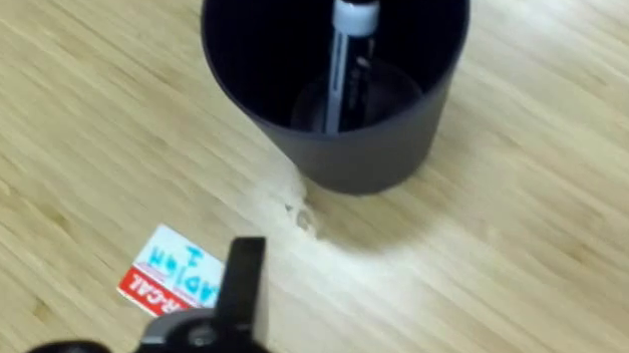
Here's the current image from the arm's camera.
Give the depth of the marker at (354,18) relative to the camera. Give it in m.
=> Approx. 0.263 m.
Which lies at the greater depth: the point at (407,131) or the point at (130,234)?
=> The point at (130,234).
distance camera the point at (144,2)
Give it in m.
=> Approx. 0.381 m.
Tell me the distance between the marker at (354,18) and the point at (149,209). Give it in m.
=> Approx. 0.150 m.
